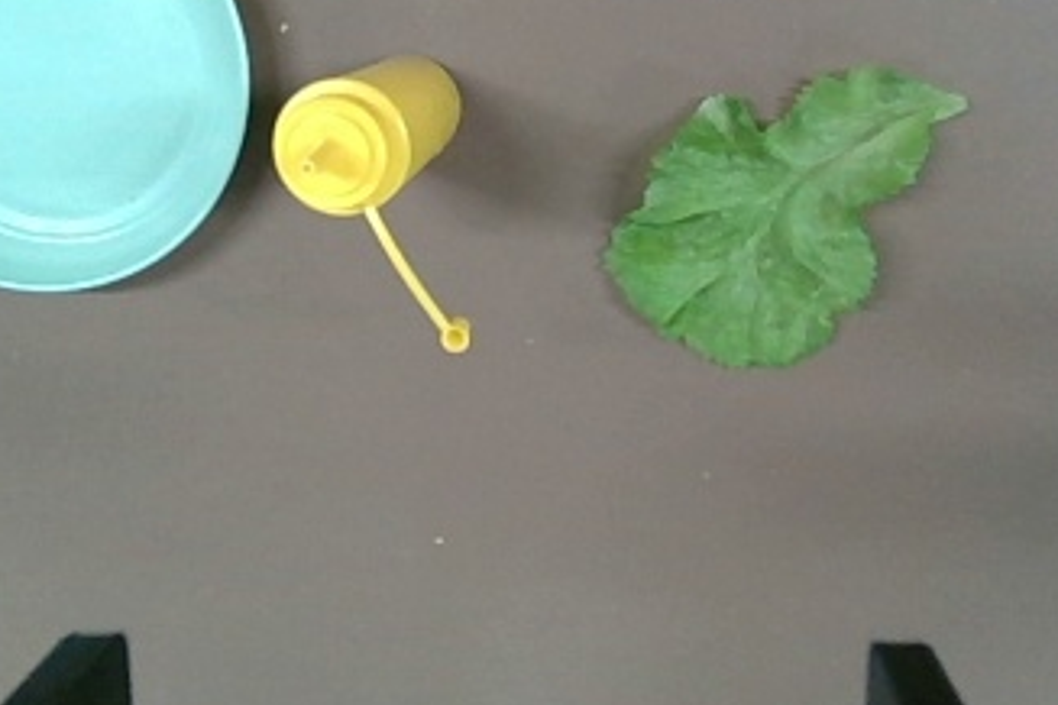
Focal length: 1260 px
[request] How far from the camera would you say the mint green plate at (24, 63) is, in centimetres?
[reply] 56.3
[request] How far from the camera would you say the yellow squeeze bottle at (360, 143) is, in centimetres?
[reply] 41.6
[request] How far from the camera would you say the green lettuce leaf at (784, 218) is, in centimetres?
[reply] 55.7
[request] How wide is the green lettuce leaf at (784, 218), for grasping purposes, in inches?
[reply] 4.0
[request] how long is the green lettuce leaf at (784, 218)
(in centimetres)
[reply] 14.5
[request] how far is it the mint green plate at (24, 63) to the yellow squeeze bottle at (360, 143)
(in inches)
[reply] 9.3
